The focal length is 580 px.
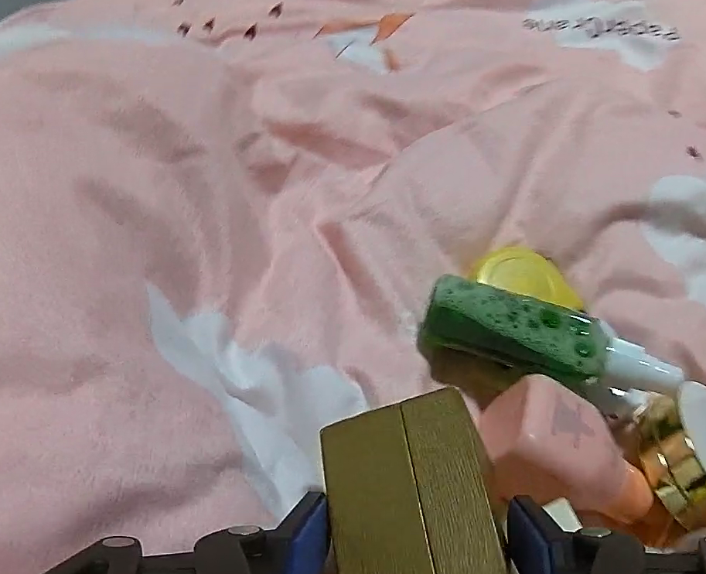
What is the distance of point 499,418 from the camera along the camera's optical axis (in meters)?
0.219

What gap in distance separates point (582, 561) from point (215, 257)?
193mm

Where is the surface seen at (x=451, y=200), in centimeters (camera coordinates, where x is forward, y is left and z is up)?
(31.0, -5.3, 4.8)

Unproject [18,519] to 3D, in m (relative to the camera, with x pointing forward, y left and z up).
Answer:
(0.105, 0.076, -0.048)

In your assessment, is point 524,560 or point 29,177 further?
point 29,177

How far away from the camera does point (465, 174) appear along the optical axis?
12.67 inches

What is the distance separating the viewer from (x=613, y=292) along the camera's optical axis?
11.47 inches

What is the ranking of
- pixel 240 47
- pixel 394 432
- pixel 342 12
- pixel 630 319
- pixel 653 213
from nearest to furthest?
1. pixel 394 432
2. pixel 630 319
3. pixel 653 213
4. pixel 240 47
5. pixel 342 12

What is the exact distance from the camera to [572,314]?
0.232 meters

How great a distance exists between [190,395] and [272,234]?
0.142 m

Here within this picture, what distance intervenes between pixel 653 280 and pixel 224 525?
0.263 m

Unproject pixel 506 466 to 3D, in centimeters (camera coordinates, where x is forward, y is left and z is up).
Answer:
(20.4, -5.7, -6.7)

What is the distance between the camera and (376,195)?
1.001 feet

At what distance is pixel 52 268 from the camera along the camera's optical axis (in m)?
0.151

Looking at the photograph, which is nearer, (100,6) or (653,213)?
(653,213)

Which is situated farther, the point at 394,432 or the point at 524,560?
the point at 394,432

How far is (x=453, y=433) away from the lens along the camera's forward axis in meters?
0.145

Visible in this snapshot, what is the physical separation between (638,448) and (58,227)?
247mm

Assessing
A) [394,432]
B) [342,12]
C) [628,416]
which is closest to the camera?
[394,432]

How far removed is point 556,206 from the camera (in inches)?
12.44

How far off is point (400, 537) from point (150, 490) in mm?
63

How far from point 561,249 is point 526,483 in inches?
5.91

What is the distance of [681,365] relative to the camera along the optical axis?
0.860 feet
